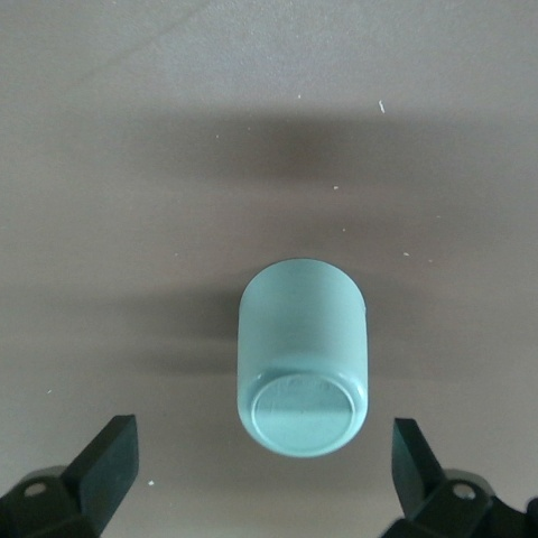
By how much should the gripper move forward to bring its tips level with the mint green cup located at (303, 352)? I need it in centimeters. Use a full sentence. Along the gripper's pointing direction, the mint green cup located at (303, 352) lies ahead of the fingertips by 1.6 cm.
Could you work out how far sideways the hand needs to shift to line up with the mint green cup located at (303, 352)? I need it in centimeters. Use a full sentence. The left/right gap between the gripper fingers and the mint green cup located at (303, 352) measures 1.3 cm to the right.
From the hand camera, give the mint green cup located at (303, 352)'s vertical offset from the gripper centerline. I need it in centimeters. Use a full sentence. For the arm to point straight at the mint green cup located at (303, 352), its up/down shift in the gripper's own frame is 2.5 cm up.
